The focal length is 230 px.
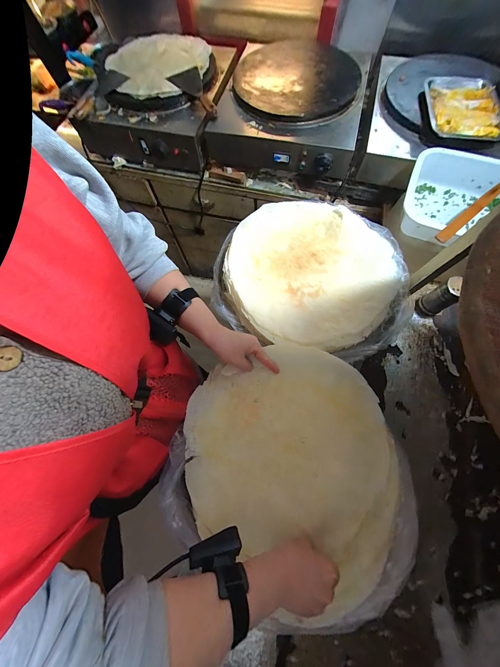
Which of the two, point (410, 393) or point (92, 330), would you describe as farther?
point (410, 393)

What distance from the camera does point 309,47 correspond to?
0.685 meters

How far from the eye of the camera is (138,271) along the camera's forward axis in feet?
1.153

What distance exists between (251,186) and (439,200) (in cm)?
55.2

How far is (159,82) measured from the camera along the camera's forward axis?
71.4 centimetres

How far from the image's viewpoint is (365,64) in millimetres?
719

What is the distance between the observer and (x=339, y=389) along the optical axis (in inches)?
16.54

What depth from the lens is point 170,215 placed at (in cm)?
100.1

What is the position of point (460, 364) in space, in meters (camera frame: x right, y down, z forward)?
(0.480, 0.071, 0.522)

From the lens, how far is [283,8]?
0.721m

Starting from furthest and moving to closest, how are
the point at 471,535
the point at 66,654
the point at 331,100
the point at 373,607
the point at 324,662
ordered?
the point at 331,100
the point at 471,535
the point at 324,662
the point at 373,607
the point at 66,654

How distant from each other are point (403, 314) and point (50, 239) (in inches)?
22.16

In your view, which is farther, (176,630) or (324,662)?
(324,662)

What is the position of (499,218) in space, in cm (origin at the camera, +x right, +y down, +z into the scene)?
(26.3, -12.1, 24.1)

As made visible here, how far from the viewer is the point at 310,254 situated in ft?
1.708

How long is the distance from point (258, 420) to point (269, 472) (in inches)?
3.43

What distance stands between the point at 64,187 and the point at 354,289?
473 millimetres

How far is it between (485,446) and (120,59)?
146.6 centimetres

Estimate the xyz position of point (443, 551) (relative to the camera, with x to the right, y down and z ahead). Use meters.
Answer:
(0.356, 0.400, 0.421)

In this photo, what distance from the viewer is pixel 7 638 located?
0.160 meters

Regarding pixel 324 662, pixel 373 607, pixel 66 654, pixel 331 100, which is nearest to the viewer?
pixel 66 654

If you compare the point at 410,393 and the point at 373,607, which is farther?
the point at 410,393

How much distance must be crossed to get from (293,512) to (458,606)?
33.0 cm
